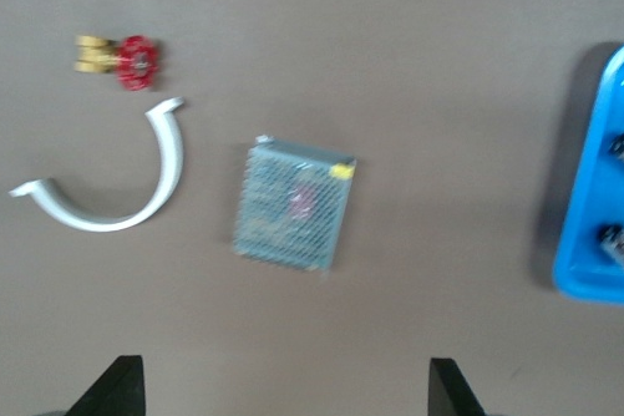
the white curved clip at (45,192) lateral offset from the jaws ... 27.4 centimeters to the left
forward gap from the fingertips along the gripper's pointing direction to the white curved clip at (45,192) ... 34.2 centimeters
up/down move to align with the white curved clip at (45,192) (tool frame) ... 4.1 centimeters up
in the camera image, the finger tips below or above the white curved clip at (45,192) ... below
